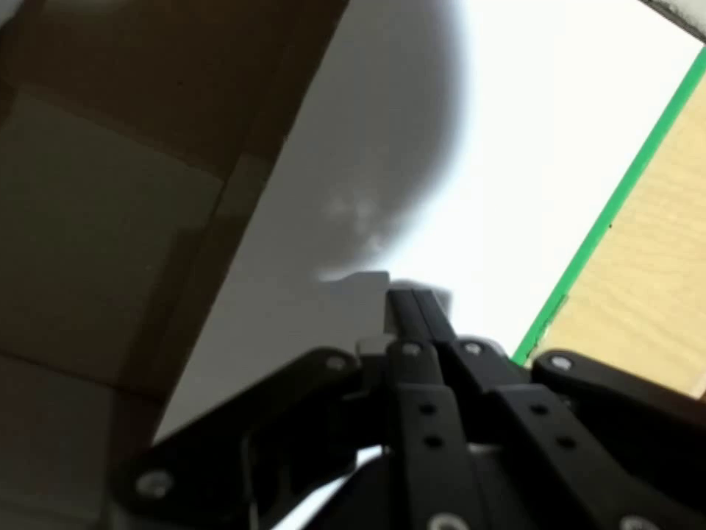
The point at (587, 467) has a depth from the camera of 3.3 inches.
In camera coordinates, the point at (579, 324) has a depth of 14.5 inches.
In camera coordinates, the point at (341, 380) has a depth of 4.5 inches.
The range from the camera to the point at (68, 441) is 10.1 inches.
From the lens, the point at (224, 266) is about 11.5 inches away.
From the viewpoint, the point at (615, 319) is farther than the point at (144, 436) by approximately 3.5 inches.
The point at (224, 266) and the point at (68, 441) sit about 4.6 inches from each other.
